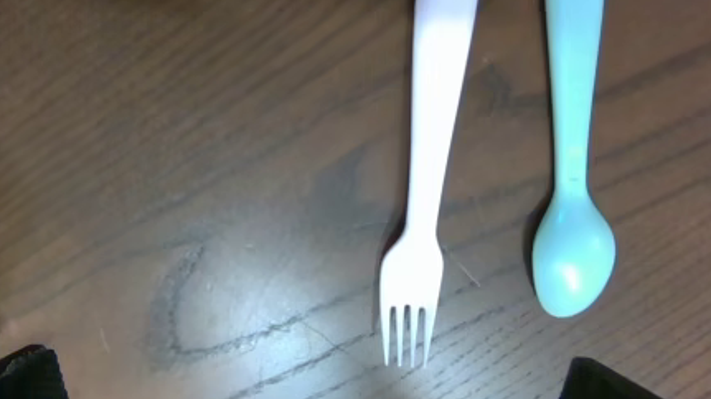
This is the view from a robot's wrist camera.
[request] So how far away from us is the fork at (424, 154) in this picture (meters)?
[reply] It's 0.207 meters away.
[request] Depth to the spoon at (573, 122), please. (Unit: meters)
[reply] It's 0.212 meters away.
[request] Distance of the spot at pixel (594, 20) from the lens (meters)?
[reply] About 0.200 meters from the camera.
[request] In this picture, how far from the camera is the spot at pixel (211, 272) (meters)?
[reply] Approximately 0.218 meters.
[request] depth of the spot at pixel (609, 226)
(Unit: meters)
[reply] About 0.231 meters.
[request] What's the depth of the spot at pixel (370, 327) in this frame (meters)?
[reply] It's roughly 0.232 meters from the lens.
[request] Is distance camera to the spot at pixel (259, 136) smaller than 0.1 meters? (yes/no)
[reply] no
